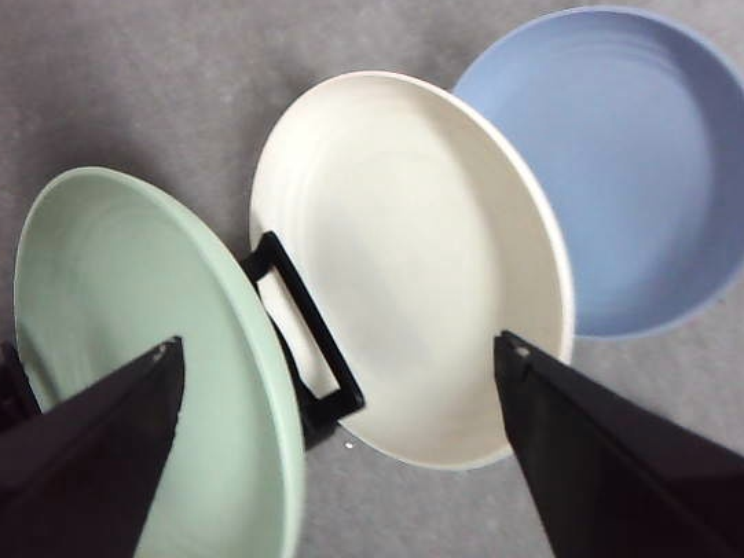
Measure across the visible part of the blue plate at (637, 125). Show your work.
Real size: about 18.3 cm
Edges: (562, 12), (710, 300)
Size in the image = sqrt((710 - 562)^2 + (300 - 12)^2) = 324 px
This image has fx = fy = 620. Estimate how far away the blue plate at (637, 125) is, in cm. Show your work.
Depth = focal length * real size / size in the image = 620 * 18.3 / 324 = 35.0 cm
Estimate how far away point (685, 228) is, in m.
0.36
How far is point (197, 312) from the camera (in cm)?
26.0
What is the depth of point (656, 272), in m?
0.37
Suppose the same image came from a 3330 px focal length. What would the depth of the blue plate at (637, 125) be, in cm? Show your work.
Depth = focal length * real size / size in the image = 3330 * 18.3 / 324 = 188.1 cm
